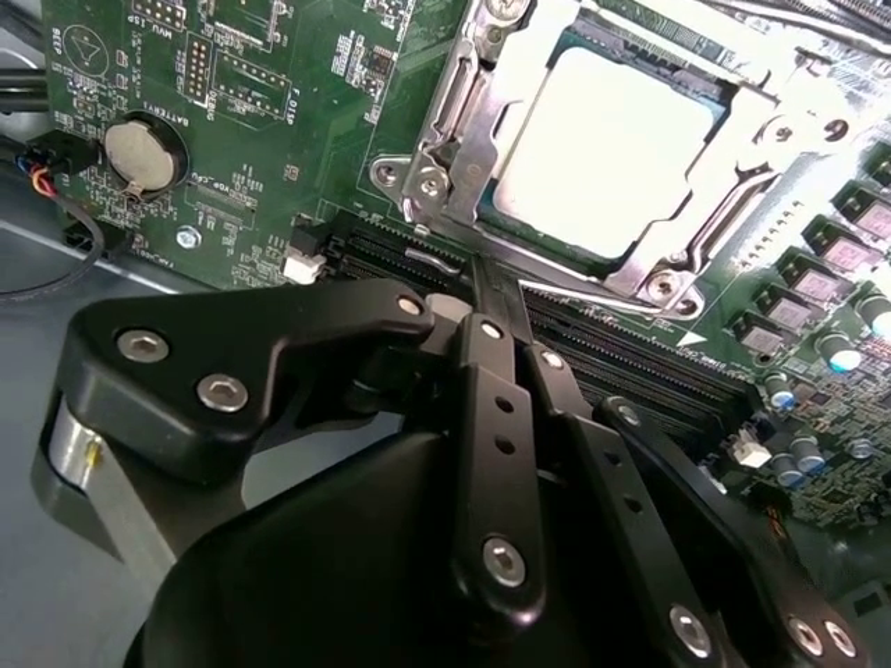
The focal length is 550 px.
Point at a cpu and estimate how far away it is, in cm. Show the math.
Pixel: (606, 132)
Edge pixels: (567, 242), (645, 76)
Apparent size = sqrt((645 - 567)^2 + (242 - 76)^2) = 183 px
Real size: about 4.3 cm
Depth = focal length * real size / apparent size = 550 * 4.3 / 183 = 12.9 cm
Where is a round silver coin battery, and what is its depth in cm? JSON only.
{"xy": [141, 155], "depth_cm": 15.3}
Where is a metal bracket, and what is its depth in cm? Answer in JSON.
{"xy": [460, 132], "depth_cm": 13.7}
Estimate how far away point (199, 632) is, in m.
0.05
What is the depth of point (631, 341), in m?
0.17
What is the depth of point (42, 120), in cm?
17.4
